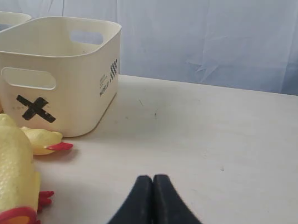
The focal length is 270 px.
Suppose you drive the end effector forward by 33 centimetres. Would you still come up short of the chicken at column 3, row 172? Format: JSON
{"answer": false}
For the next grasp on the chicken at column 3, row 172, shift left or shift right? Format: JSON
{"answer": "left"}
